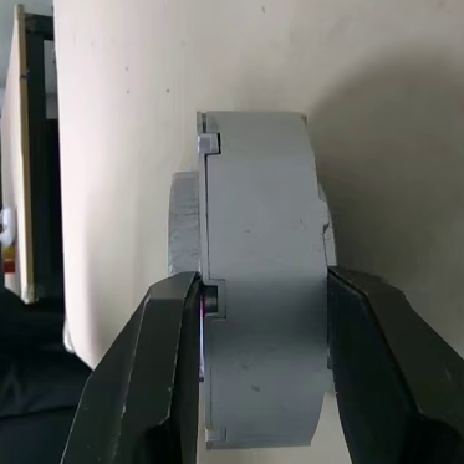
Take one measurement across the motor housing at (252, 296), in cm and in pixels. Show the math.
Actual size: about 7.3 cm
Opposite edges: (252, 112), (252, 447)
Size in the image = 447 - 112 = 335 px
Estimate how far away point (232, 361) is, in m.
0.096
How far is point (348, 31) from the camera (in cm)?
13.8
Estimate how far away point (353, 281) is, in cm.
8.5
